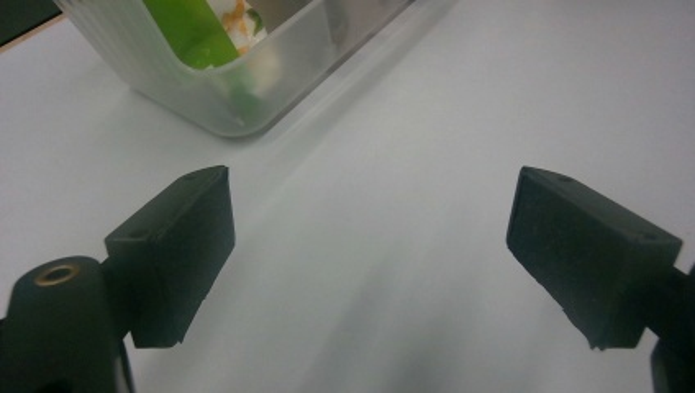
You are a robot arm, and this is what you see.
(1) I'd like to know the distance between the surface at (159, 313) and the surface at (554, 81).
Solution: Around 23.0 centimeters.
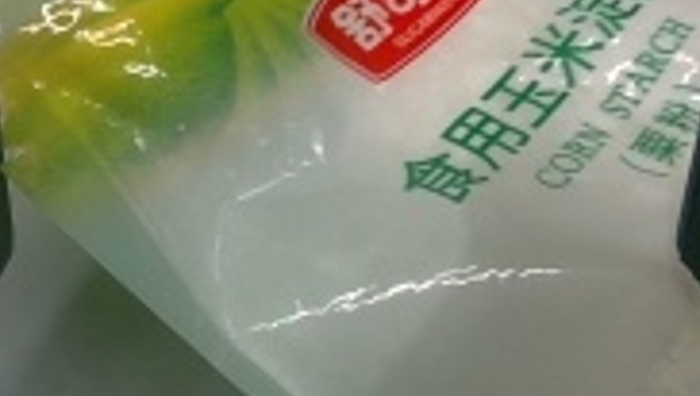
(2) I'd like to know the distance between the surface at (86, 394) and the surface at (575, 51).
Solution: Around 9.0 centimeters.
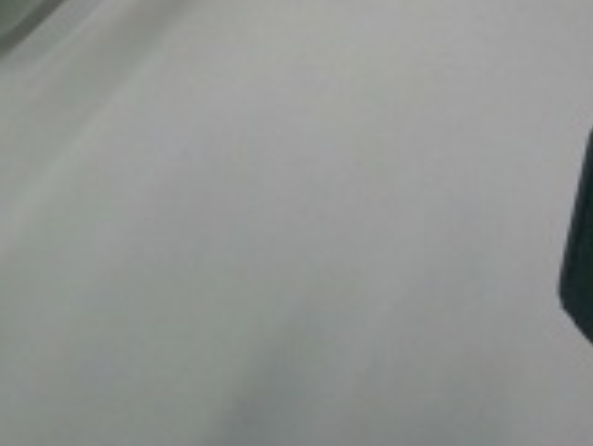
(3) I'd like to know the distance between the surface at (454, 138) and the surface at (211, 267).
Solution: Around 6.0 centimeters.
